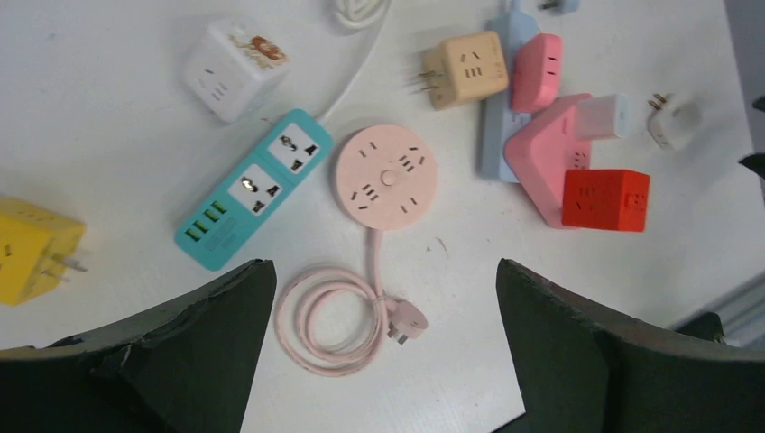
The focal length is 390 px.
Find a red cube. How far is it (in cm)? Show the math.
Pixel: (603, 193)
Edges: (603, 228), (608, 170)
Size in pixels = sqrt((608 - 603)**2 + (228 - 170)**2) = 58 px
True size ~ 5.6 cm
Distance from the camera = focal length * true size / size in pixels = 390 * 5.6 / 58 = 37.7 cm
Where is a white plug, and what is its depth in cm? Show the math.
Pixel: (237, 65)
Edges: (201, 98), (263, 36)
Size in pixels = sqrt((263 - 201)**2 + (98 - 36)**2) = 88 px
True size ~ 7.0 cm
Distance from the camera = focal length * true size / size in pixels = 390 * 7.0 / 88 = 31.0 cm
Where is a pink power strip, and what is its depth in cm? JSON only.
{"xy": [546, 151], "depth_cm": 39.4}
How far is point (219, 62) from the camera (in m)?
0.296
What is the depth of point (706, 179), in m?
0.517
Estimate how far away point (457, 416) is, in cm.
44.0
